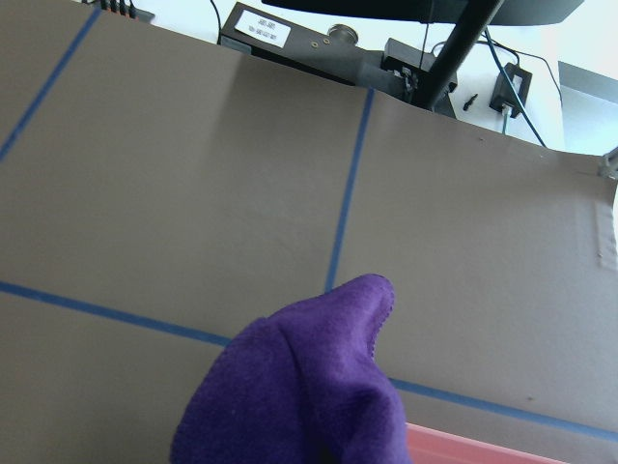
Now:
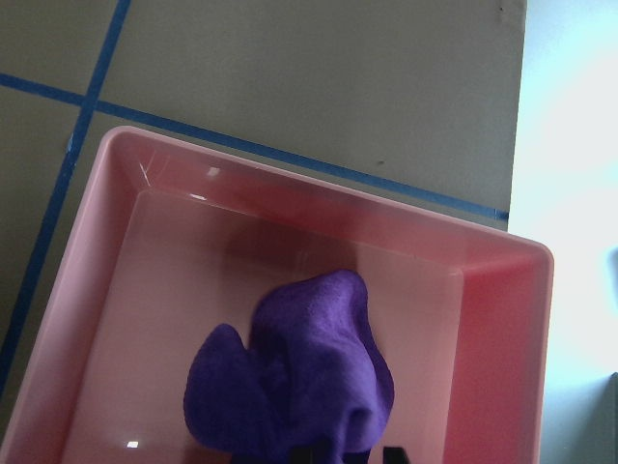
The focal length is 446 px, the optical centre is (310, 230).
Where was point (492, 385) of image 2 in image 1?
out of view
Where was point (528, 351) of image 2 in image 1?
out of view
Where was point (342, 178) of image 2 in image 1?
[506, 417]
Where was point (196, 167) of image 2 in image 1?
[430, 441]
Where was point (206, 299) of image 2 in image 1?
out of view
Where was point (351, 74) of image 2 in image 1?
[499, 324]
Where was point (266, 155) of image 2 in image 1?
[445, 400]
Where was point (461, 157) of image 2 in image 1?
[595, 390]
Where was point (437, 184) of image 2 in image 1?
[581, 417]
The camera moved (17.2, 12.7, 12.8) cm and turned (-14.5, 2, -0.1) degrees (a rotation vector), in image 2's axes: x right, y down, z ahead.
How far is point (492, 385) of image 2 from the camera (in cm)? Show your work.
Same point in image 1: out of view, so can't triangulate
Depth by eye ≈ 35.7 cm
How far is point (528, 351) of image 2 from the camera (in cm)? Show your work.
Same point in image 1: out of view, so can't triangulate
Depth by eye ≈ 33.2 cm
